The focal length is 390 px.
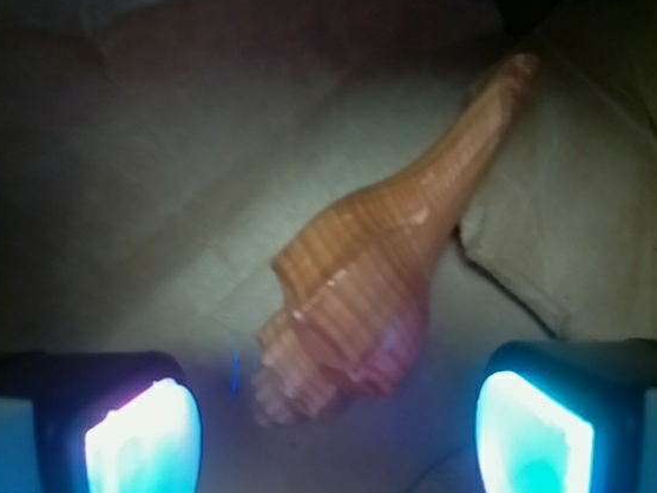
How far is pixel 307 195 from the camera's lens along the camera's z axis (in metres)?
0.091

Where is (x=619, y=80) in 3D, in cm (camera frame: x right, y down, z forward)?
(7.1, -4.0, 8.8)

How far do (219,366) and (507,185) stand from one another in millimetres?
78

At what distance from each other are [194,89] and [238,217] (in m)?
0.029

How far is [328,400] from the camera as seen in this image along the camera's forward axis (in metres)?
0.069

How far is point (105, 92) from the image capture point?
0.215 ft

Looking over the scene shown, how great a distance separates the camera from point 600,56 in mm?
88

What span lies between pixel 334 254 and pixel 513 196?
0.050m

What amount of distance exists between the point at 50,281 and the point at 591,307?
0.389 ft

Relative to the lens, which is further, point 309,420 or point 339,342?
point 309,420

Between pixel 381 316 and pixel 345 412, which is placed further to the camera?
pixel 345 412

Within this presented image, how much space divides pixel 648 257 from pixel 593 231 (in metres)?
0.015

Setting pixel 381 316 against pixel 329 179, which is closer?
pixel 381 316

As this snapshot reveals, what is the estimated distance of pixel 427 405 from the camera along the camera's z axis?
3.36 inches

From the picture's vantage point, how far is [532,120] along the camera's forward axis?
91 mm

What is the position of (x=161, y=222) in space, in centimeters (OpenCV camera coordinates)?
(-3.7, -0.5, 8.4)

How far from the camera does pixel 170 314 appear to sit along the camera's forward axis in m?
0.088

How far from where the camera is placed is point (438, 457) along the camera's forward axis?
8.4cm

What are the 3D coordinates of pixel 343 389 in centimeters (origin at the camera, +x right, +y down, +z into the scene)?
(0.3, 2.5, 6.8)

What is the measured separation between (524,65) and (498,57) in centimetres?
2.3

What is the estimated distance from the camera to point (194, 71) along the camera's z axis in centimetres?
7.3
